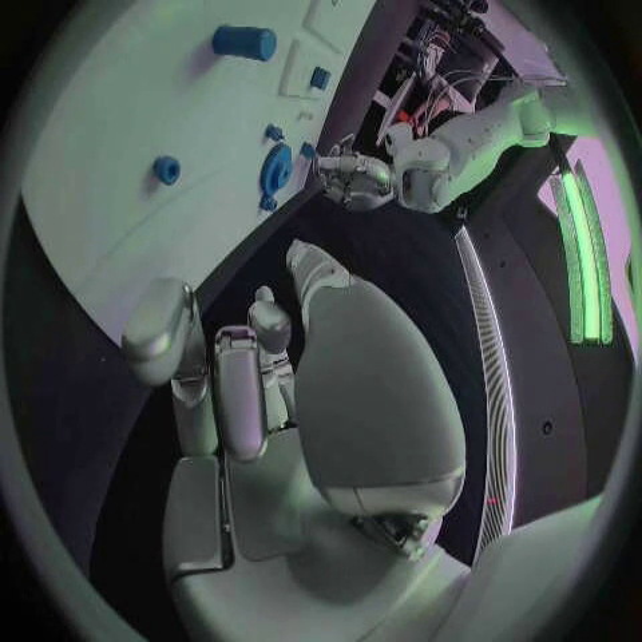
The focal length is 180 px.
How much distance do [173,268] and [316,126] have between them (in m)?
0.287

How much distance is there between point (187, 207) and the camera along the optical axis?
0.378 ft

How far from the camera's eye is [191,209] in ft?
0.396

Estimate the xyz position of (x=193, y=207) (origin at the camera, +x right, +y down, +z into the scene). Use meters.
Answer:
(-0.107, -0.078, 0.122)

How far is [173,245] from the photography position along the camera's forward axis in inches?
4.67

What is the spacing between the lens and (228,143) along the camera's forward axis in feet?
0.384

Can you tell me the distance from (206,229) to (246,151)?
0.254ft

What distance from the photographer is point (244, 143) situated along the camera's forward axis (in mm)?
136

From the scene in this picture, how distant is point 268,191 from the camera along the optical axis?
8.49 inches

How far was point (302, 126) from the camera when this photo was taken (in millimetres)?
209

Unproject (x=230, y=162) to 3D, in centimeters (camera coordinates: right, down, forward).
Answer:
(-8.3, -12.1, 13.5)

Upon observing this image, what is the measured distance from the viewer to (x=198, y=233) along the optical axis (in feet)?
0.476

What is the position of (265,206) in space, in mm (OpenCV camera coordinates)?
(-75, -133, 236)

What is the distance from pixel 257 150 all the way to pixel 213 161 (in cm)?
6.8

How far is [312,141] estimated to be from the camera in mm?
264

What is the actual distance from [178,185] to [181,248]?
5.0 cm
